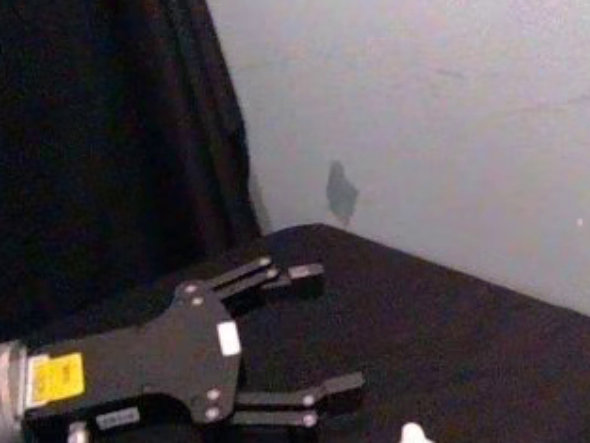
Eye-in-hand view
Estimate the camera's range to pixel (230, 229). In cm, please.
around 101.0 centimetres

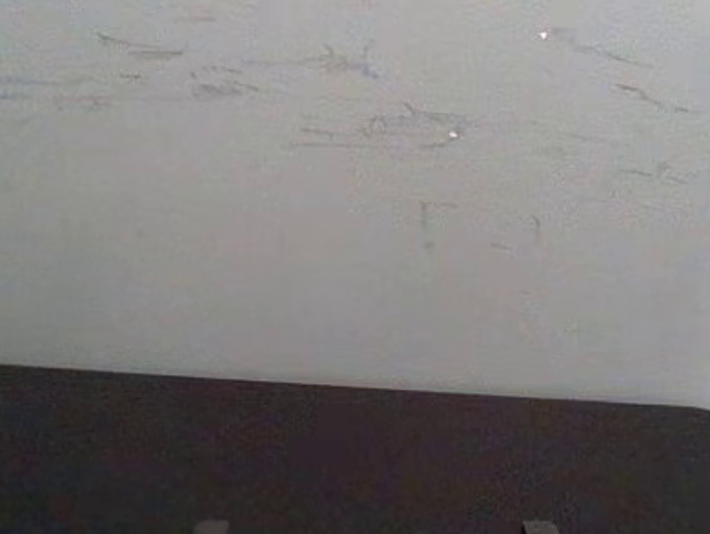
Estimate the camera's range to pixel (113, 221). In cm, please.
around 38.2 centimetres

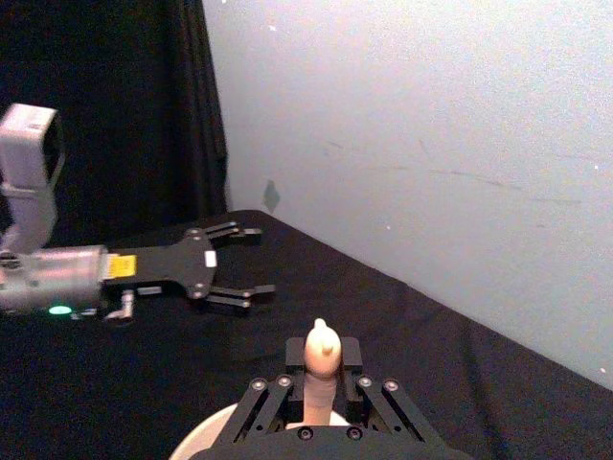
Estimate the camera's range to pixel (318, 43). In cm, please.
around 57.8 centimetres

